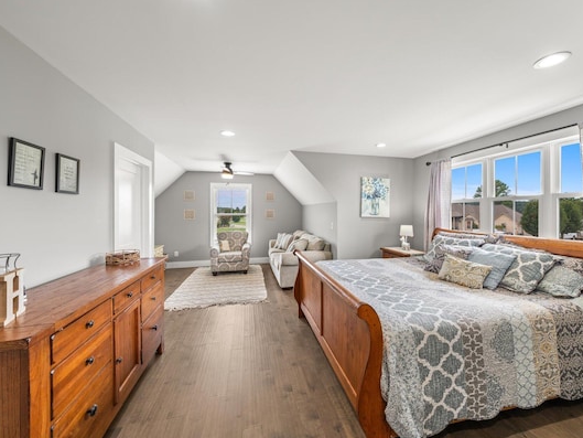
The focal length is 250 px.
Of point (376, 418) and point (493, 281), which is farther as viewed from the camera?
point (493, 281)

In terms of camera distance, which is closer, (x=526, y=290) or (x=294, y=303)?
(x=526, y=290)

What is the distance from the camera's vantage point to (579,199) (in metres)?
2.30

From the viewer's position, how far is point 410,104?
7.69 ft

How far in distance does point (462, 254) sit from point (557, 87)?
1641 mm

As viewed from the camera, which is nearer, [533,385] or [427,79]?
[533,385]

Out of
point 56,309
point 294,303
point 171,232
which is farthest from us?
point 171,232

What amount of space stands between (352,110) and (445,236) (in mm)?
2041

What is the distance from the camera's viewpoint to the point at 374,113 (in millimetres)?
2582

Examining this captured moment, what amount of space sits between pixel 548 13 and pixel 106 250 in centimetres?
365

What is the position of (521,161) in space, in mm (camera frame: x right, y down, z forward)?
(2758, -685, 2818)

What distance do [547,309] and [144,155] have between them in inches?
171

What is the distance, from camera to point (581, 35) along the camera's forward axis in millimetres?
1347

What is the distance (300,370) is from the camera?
2255 mm

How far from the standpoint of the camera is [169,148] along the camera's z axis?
4.18 meters

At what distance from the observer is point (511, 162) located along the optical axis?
9.65ft

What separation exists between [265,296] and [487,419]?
3.08 meters

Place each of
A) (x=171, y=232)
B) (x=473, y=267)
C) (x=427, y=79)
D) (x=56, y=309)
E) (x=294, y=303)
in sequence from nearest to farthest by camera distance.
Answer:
(x=56, y=309)
(x=427, y=79)
(x=473, y=267)
(x=294, y=303)
(x=171, y=232)

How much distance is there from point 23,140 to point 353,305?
224 centimetres

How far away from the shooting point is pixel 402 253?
150 inches

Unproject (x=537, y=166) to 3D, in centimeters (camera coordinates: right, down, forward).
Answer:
(278, -60, 265)

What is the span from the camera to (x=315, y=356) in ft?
8.03

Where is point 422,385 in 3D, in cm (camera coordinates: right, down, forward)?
(74, 93, 139)
